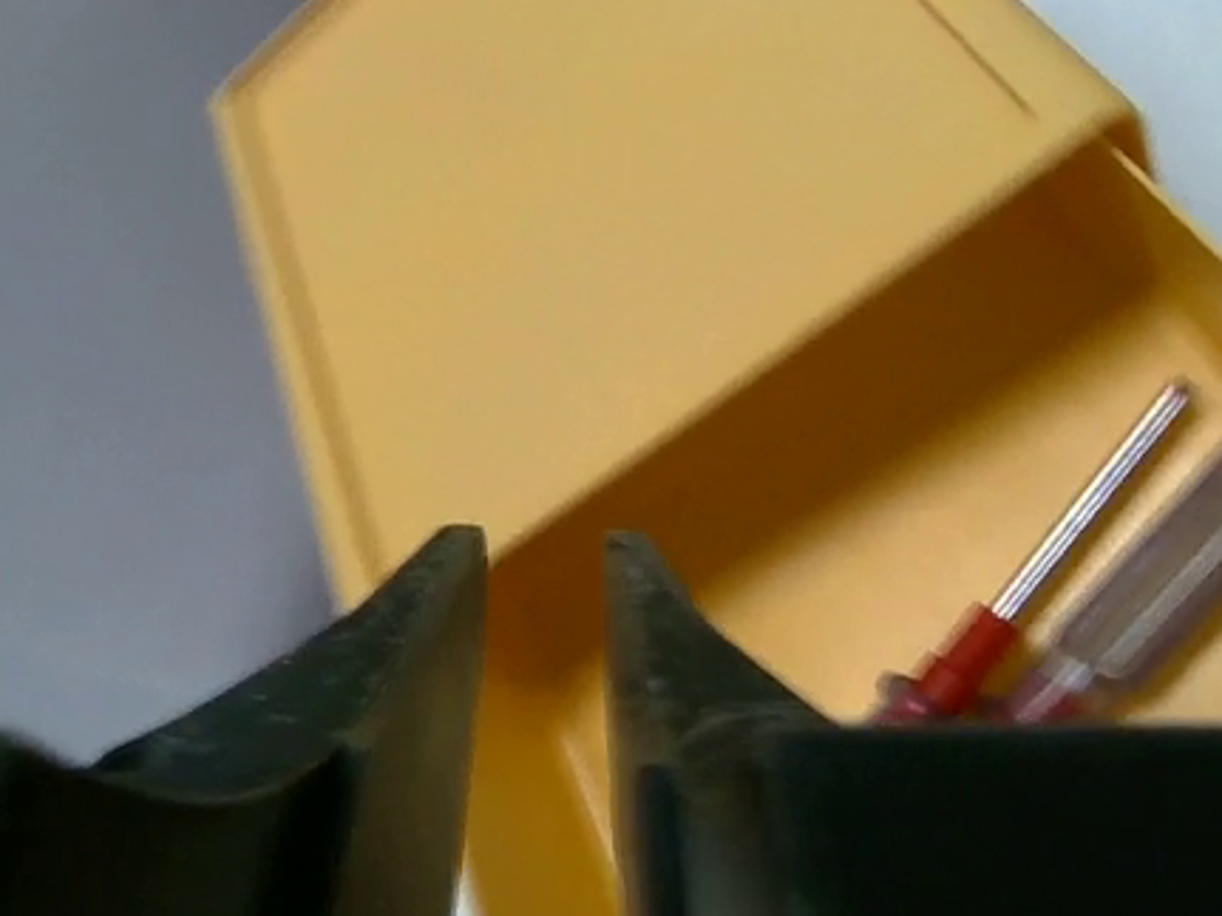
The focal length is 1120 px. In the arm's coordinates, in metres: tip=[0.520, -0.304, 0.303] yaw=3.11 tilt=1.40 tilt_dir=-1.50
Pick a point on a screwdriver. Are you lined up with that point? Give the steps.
Screwdriver: at (951, 682)
Where the gripper would land, going straight down: (724, 659)
Offset right in the picture ~ 0.025 m
Offset up in the picture ~ 0.006 m, after correcting for the viewing angle (in raw pixels, the point is below the landing spot)
Picture right, in the arm's axes = (cos(yaw), sin(yaw)) = (cos(3.11), sin(3.11)) = (-1.000, 0.032)
Picture up, in the arm's axes = (-sin(yaw), cos(yaw)) = (-0.032, -1.000)
Move = offset right * picture right + offset up * picture up = 0.025 * (-1.000, 0.032) + 0.006 * (-0.032, -1.000) = (-0.025, -0.005) m
New position = tip + move = (0.520, -0.304) + (-0.025, -0.005) = (0.495, -0.309) m
Length of the move = sqrt((-0.025)**2 + (-0.005)**2) = 0.025 m
Lined up (within 0.02 m)? 0.025 >= 0.02, so no
